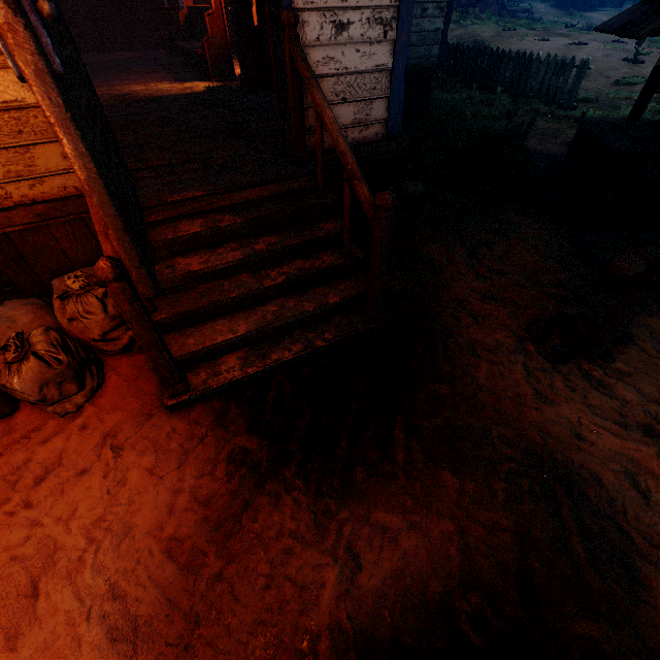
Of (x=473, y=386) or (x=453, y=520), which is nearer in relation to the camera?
(x=453, y=520)

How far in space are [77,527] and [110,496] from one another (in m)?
0.19

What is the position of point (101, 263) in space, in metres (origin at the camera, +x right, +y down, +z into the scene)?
(-1.09, -0.32, 1.57)

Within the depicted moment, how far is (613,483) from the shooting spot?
1952 mm

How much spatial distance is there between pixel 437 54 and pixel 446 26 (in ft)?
1.49

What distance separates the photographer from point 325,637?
148cm

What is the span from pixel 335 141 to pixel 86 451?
270 centimetres

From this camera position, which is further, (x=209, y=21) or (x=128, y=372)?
(x=209, y=21)

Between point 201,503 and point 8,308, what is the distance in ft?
7.70

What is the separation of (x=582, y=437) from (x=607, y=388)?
540 mm

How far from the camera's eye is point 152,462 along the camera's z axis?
209cm

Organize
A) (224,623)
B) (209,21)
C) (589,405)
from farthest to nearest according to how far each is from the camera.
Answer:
(209,21)
(589,405)
(224,623)

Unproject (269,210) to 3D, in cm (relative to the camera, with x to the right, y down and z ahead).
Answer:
(-51, -100, 278)

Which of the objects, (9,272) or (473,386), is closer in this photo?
(473,386)

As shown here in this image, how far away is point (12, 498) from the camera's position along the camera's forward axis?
6.37ft

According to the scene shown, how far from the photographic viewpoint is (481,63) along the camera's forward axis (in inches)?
397

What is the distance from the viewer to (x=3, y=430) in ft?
7.50

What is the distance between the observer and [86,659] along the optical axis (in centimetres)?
146

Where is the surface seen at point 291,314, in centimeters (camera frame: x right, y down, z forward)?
(-31, -13, 262)

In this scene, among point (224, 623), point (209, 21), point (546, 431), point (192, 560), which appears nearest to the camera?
point (224, 623)

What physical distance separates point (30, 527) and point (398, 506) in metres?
2.07

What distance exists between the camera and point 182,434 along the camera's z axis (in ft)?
7.29

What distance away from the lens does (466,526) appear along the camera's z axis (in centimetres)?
181
